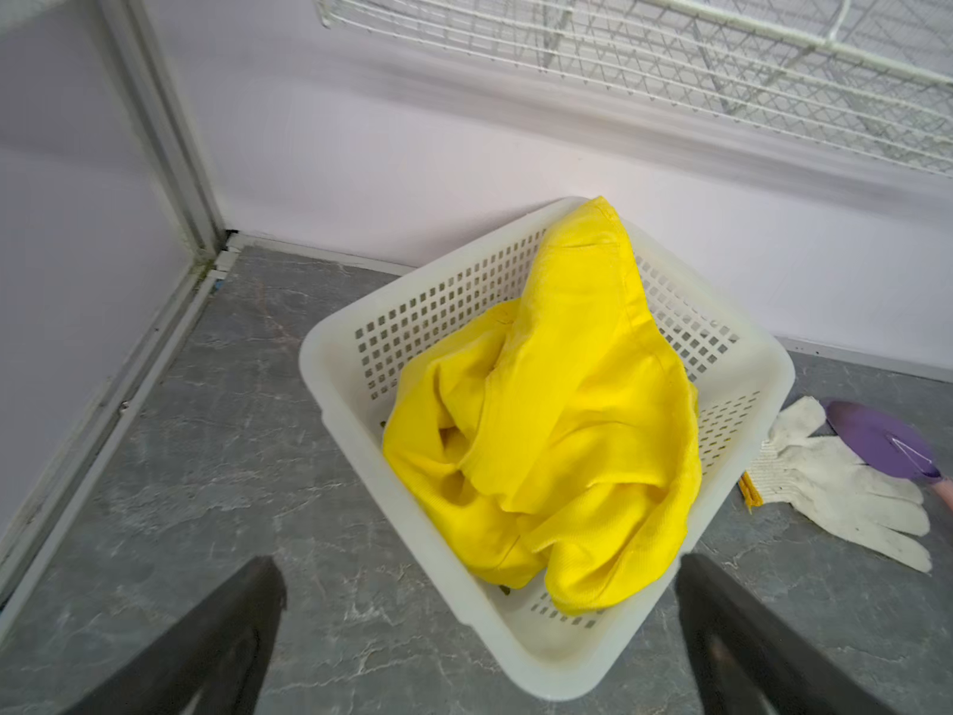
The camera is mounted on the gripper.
Sideways move to line up with the basket seen at (553, 651), please.
right 4.7 centimeters

In its own camera frame, must the tool tip rise or drop to point straight at the basket seen at (553, 651)?
down

Tell me the distance between the camera and the basket seen at (553, 651).
22.2 centimeters

